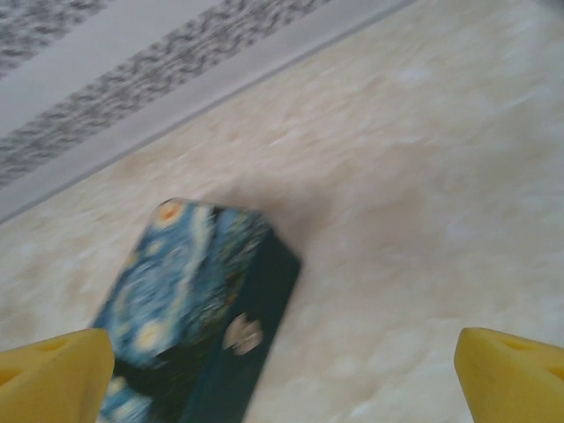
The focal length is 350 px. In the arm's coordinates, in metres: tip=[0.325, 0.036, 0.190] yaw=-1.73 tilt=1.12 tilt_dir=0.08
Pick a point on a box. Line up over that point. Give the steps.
Box: at (190, 315)
Spot straight below the gripper: (404, 410)
Offset right in the image ≈ -0.123 m
Offset up in the image ≈ 0.060 m
Image right, in the arm's axes = (cos(yaw), sin(yaw)) = (cos(-1.73), sin(-1.73)) = (-0.159, -0.987)
Image up, in the arm's axes = (-sin(yaw), cos(yaw)) = (0.987, -0.159)
Move = offset right × image right + offset up × image up = -0.123 × (-0.159, -0.987) + 0.060 × (0.987, -0.159) = (0.079, 0.112) m
Target = tip + move = (0.325, 0.036) + (0.079, 0.112) = (0.404, 0.148) m
Length of the move = √(0.079² + 0.112²) = 0.137 m
Lined up before moving (within 0.02 m)? 0.137 ≥ 0.02, so no
